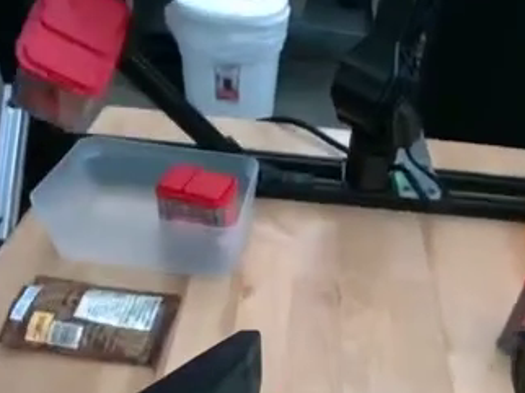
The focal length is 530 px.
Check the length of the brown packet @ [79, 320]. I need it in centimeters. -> 12.3 cm.
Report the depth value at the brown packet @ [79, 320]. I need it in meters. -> 0.427 m.
